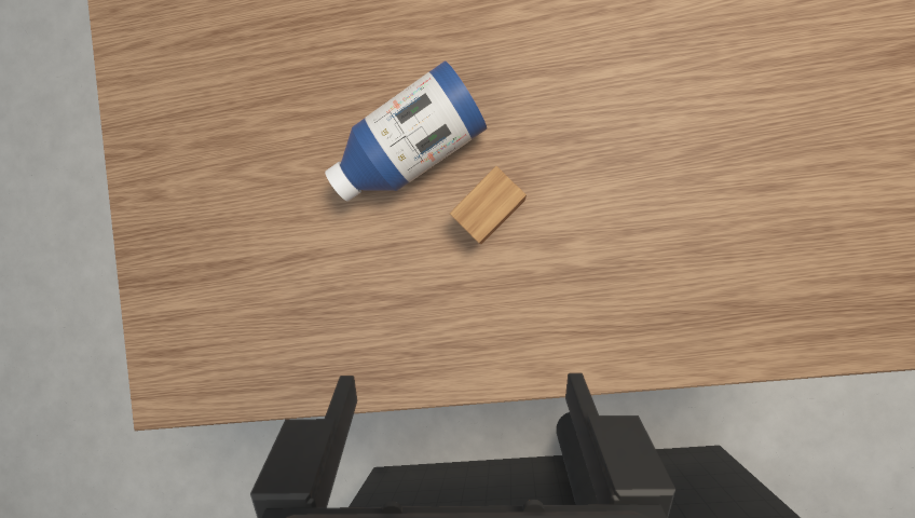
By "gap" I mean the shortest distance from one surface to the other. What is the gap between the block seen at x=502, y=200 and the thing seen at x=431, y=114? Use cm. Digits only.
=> 3
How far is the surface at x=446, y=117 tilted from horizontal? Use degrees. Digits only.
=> 27
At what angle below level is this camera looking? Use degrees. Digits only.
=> 83
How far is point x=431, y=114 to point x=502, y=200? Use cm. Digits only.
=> 8
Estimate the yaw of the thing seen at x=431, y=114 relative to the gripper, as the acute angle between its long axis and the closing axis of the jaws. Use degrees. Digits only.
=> 32
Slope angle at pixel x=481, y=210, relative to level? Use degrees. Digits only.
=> 0
